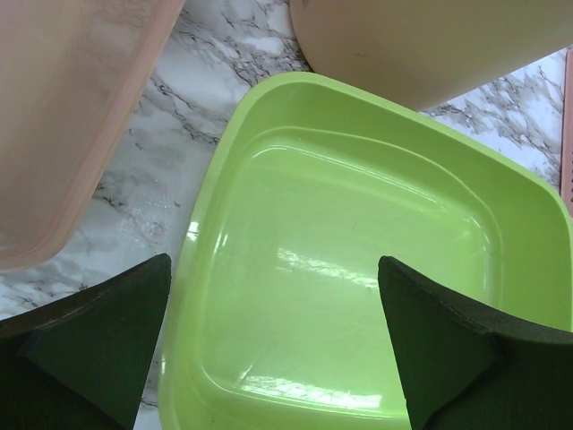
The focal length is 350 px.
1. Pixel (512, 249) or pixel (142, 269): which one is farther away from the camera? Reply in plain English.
Pixel (512, 249), I'd say.
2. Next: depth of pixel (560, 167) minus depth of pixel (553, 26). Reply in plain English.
Pixel (560, 167) sits 30.3 cm further back.
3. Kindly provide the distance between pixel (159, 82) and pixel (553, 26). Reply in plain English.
Just about 27.9 cm.
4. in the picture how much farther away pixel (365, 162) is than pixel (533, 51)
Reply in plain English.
Around 10.9 cm deeper.
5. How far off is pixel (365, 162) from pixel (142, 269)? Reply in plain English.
Close to 26.6 cm.
